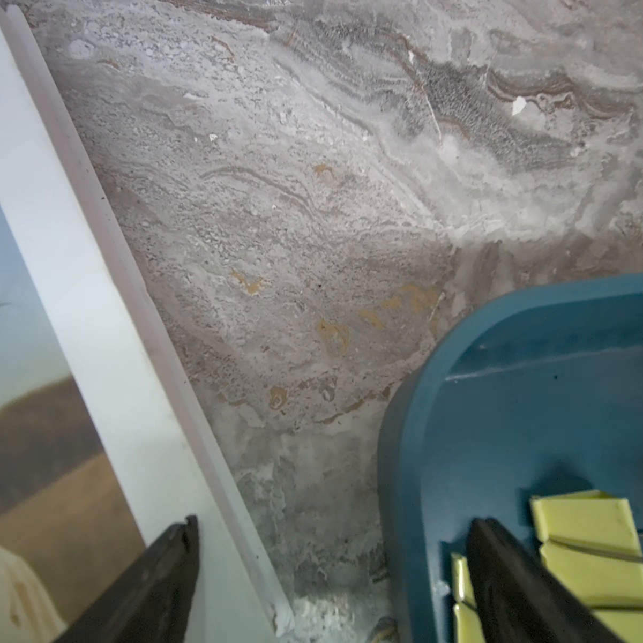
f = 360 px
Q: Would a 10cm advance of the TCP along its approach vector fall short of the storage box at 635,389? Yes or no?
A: No
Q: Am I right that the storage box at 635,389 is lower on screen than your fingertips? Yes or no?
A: No
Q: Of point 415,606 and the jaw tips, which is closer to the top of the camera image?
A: The jaw tips
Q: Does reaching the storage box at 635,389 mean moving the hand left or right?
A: right
